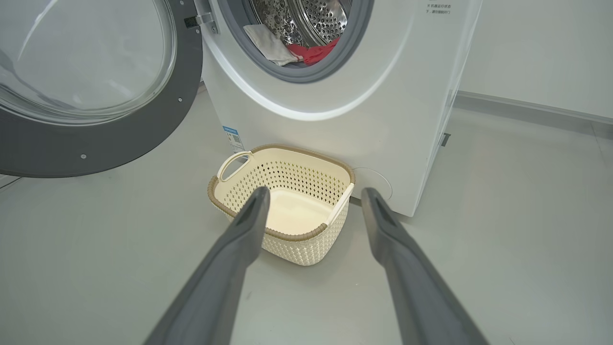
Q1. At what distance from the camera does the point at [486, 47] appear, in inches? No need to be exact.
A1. 28

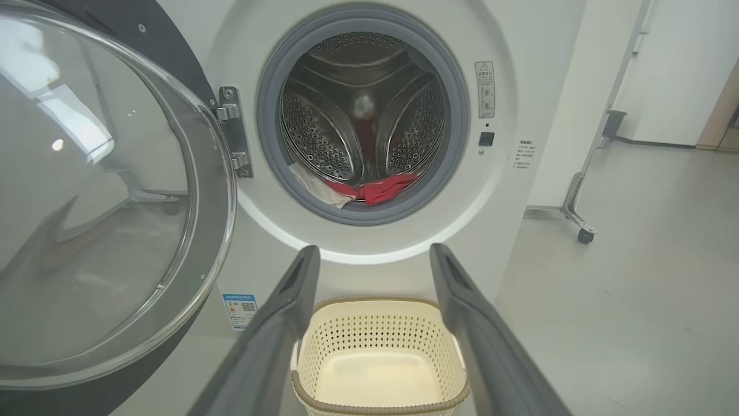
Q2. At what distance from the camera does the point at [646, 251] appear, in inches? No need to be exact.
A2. 39

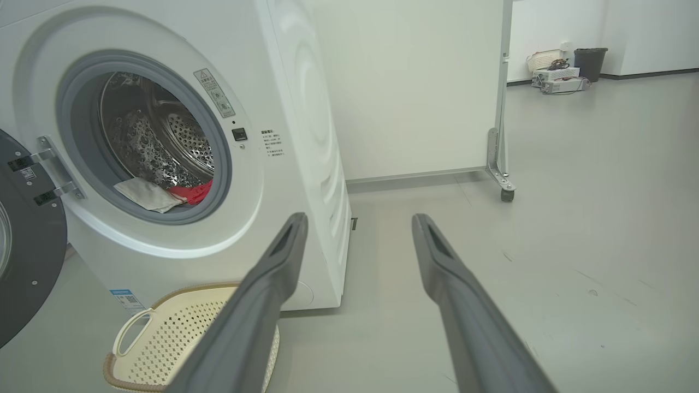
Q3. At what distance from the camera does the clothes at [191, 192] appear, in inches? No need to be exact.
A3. 23

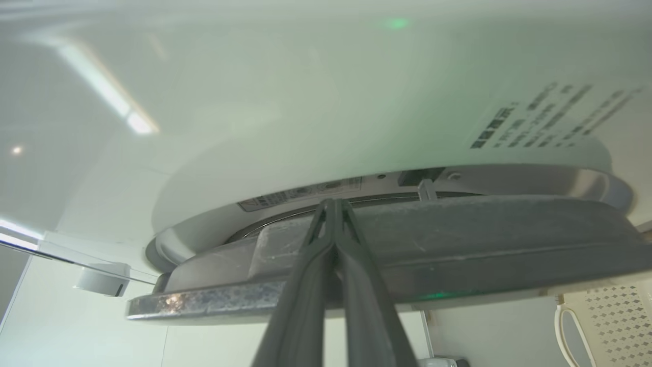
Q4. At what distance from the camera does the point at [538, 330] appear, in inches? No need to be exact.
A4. 22

